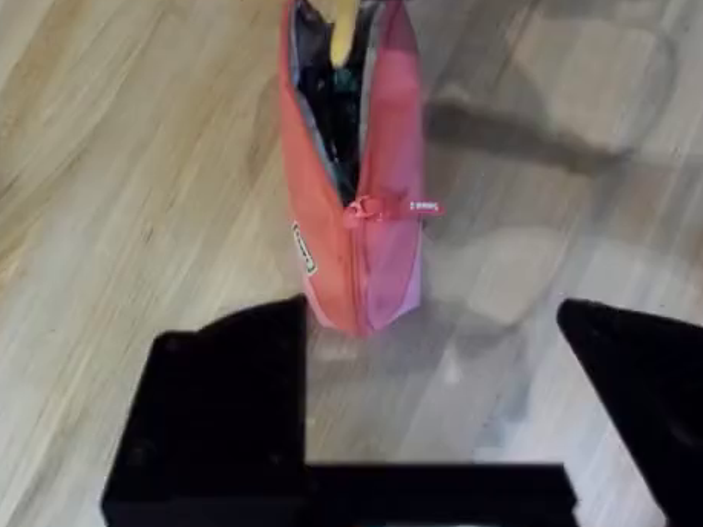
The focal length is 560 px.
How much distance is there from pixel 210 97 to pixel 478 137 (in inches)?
8.37

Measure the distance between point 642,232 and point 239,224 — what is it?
0.298m

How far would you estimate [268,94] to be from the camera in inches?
17.37

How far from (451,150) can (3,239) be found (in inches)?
13.98

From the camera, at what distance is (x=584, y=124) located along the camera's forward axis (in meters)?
0.440

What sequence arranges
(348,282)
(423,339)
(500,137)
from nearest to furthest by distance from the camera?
(348,282) < (423,339) < (500,137)

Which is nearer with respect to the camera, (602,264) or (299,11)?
(299,11)

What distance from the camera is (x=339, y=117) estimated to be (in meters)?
0.396

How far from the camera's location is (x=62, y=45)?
0.446 meters

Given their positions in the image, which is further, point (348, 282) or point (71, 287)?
point (71, 287)

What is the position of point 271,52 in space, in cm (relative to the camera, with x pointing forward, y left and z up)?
(44.7, 6.5, 17.0)

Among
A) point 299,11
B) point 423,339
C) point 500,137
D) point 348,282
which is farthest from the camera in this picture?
point 500,137

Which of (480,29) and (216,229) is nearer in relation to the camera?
(216,229)

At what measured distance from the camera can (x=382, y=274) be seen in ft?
1.138

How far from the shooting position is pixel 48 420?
1.300 ft

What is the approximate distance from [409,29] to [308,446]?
0.967 feet

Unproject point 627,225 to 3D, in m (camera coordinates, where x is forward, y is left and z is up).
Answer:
(0.427, -0.201, 0.028)

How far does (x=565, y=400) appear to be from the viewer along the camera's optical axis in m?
0.405

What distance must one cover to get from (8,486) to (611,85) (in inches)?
21.37

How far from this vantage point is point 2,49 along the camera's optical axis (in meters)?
0.445

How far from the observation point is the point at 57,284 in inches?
16.26

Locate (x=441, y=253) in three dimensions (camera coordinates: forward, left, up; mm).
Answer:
(422, -67, 7)

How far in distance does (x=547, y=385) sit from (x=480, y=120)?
0.666ft
